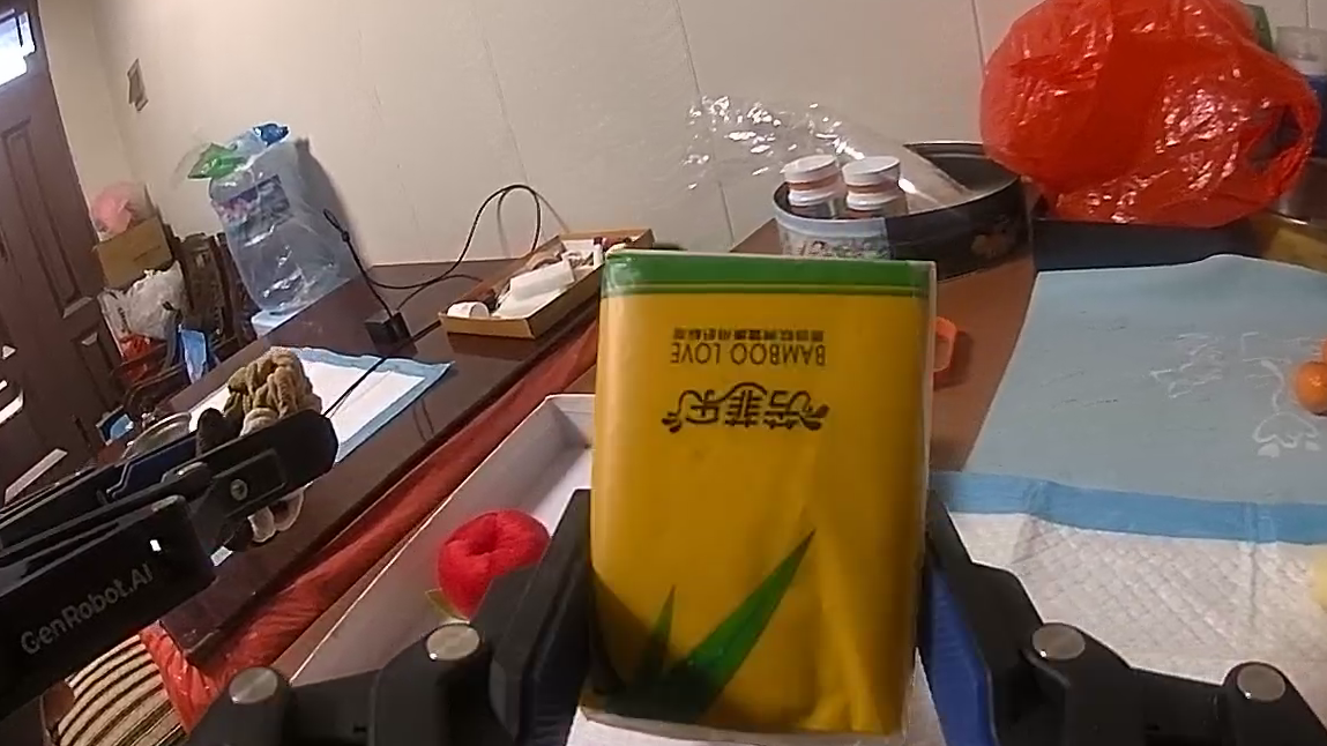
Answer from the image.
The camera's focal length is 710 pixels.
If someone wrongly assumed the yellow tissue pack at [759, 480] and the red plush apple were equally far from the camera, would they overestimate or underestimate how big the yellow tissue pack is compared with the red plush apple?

Overestimate.

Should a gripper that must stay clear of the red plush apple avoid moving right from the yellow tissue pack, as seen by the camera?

No.

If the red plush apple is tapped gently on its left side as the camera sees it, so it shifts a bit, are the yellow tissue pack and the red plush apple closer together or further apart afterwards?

Closer together.

